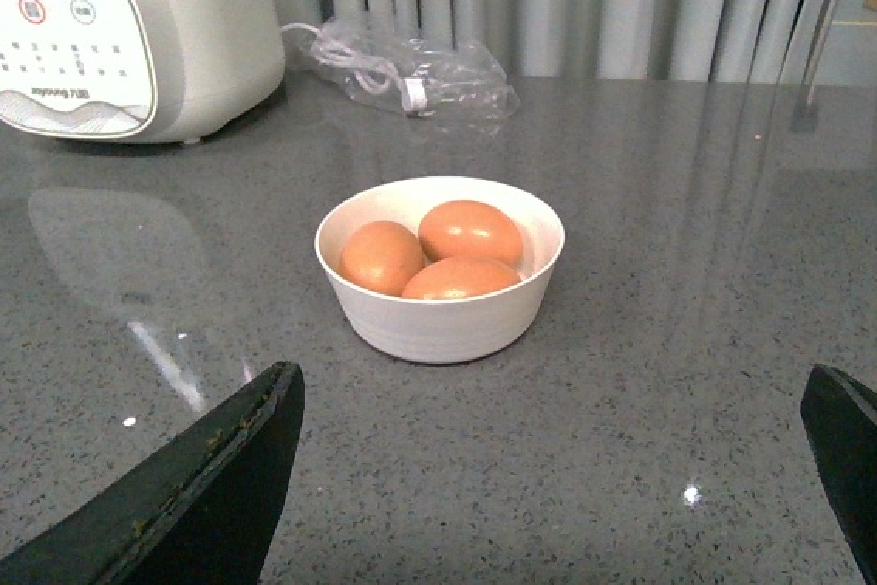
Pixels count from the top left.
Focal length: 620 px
Prompt: Hey, is the round white bowl at <455, 330> within 2.6 inches of your fingertips right now?
Response: no

